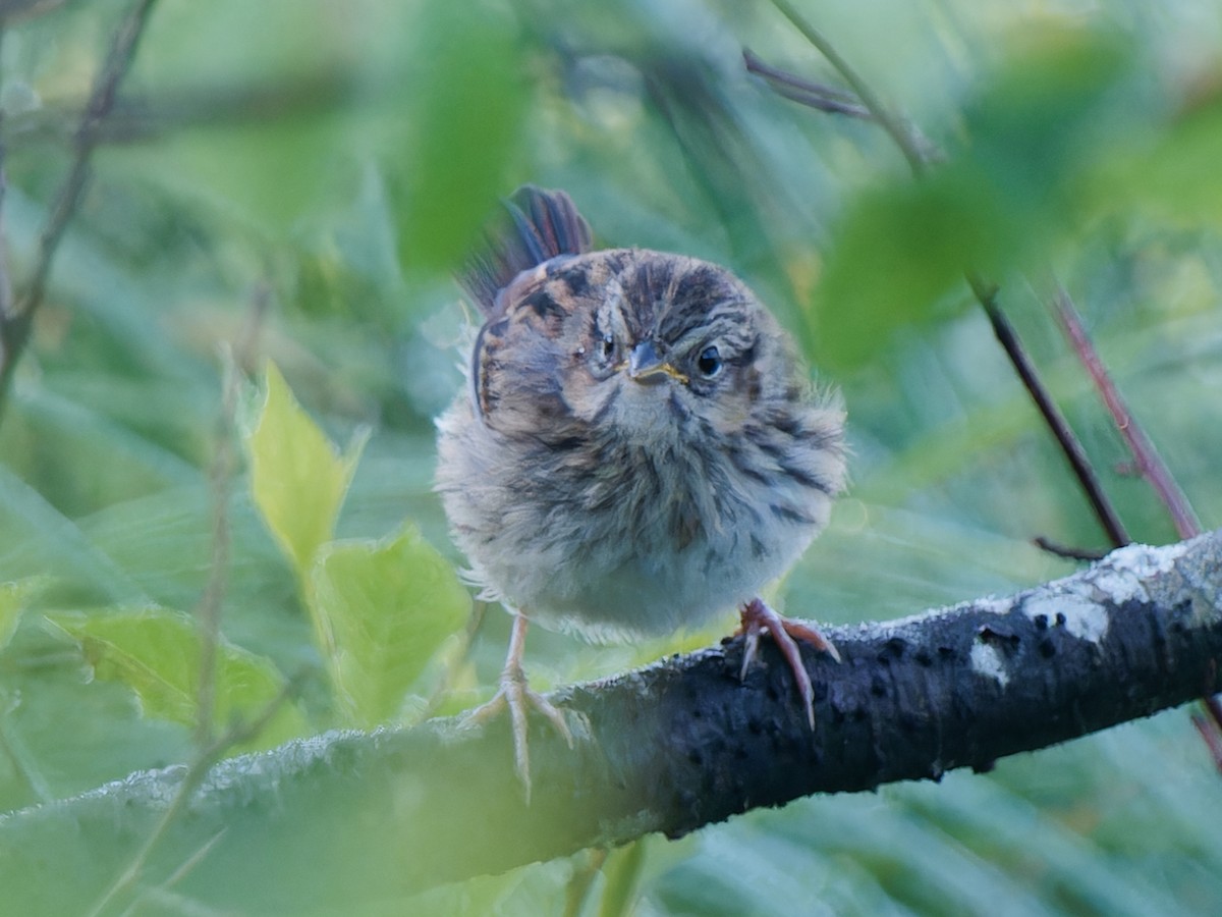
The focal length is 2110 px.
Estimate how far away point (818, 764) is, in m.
0.351
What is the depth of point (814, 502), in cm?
41.5
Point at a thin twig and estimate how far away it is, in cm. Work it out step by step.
Position in the image: (221, 515)
Edge pixels: (200, 746), (262, 283)
Size in pixels = sqrt((262 - 200)^2 + (746 - 283)^2) = 467 px
Actual size: about 6.2 cm
Depth = focal length * actual size / size in pixels = 2110 * 6.2 / 467 = 28.0 cm
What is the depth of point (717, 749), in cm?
35.0
